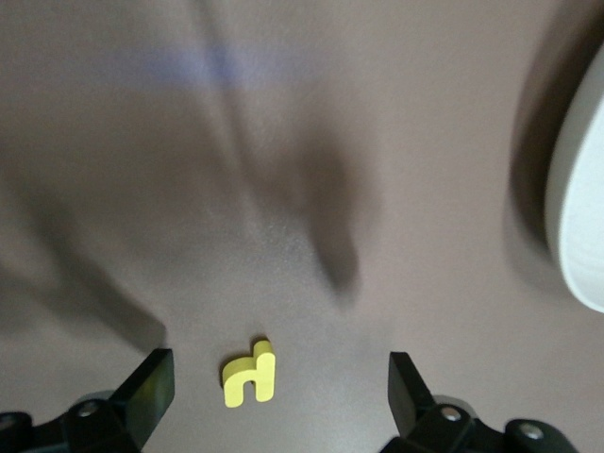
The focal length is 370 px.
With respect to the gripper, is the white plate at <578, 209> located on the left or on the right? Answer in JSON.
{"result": "right"}
